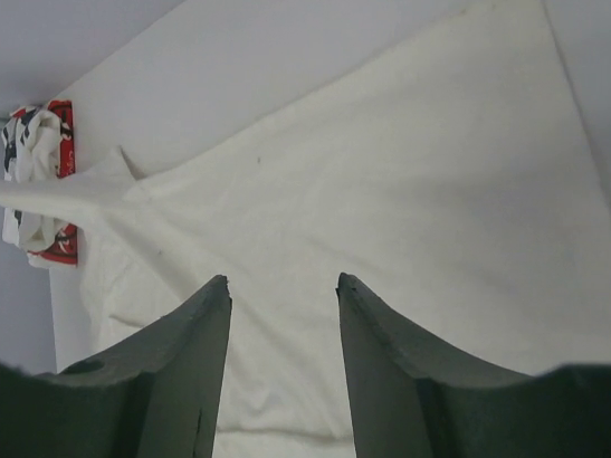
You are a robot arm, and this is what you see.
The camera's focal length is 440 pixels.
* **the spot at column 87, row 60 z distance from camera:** 56.5 centimeters.
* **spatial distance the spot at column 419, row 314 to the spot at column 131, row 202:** 38.0 centimeters.
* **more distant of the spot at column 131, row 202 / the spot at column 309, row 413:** The spot at column 131, row 202.
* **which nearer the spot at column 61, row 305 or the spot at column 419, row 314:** The spot at column 419, row 314.
